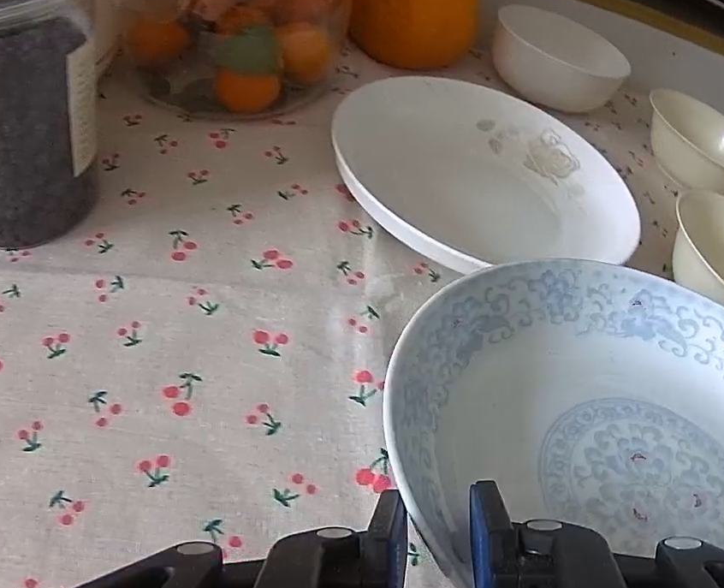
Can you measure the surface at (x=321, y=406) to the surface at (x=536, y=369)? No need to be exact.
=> 0.08 meters
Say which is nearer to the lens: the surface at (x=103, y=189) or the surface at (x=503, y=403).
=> The surface at (x=503, y=403)
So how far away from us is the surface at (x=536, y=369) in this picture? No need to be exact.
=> 0.20 meters
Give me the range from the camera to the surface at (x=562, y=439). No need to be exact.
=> 0.18 meters
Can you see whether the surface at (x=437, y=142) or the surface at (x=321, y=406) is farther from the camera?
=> The surface at (x=437, y=142)
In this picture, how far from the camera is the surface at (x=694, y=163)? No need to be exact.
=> 0.39 meters
